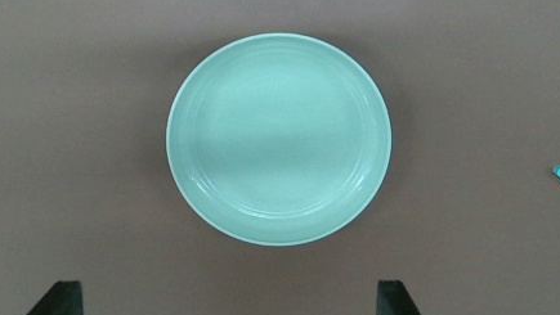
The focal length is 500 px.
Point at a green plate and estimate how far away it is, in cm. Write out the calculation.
Location: (280, 124)
Endpoints: (166, 139), (390, 139)
Apparent size = 390 − 166 = 224 px
True size ≈ 19.7 cm
Depth = focal length × true size ÷ apparent size = 500 × 19.7 ÷ 224 = 44.0 cm
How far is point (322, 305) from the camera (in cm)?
50.9
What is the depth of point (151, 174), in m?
0.47
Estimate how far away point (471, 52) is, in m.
0.44
